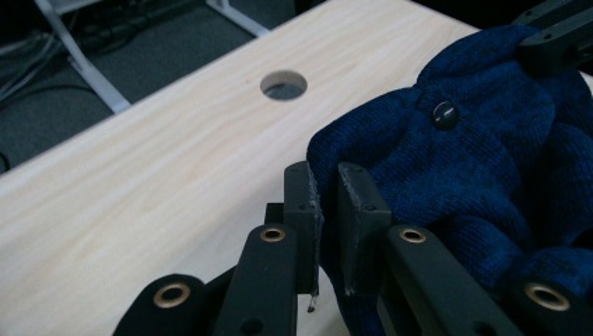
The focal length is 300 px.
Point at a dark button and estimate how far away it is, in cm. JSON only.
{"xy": [442, 114], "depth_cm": 11.4}
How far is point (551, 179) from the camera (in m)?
0.128
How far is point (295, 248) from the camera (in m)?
0.066
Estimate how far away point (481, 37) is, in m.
0.143
